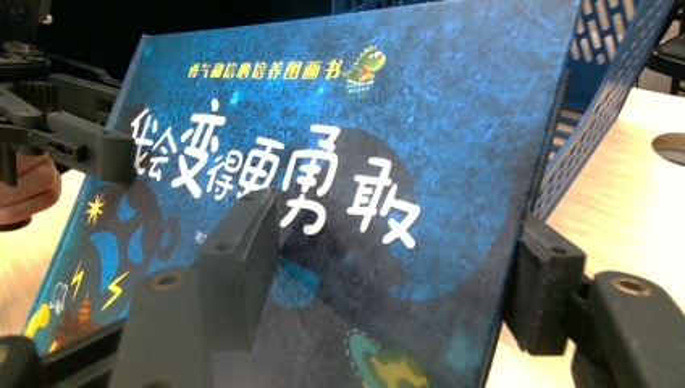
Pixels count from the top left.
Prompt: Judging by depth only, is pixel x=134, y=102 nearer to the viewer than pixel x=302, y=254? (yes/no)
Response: no

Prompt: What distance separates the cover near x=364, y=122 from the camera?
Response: 3.7 inches

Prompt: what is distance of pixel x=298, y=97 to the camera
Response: 4.5 inches

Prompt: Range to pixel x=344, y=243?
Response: 3.4 inches

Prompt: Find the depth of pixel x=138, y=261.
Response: 6.0 inches

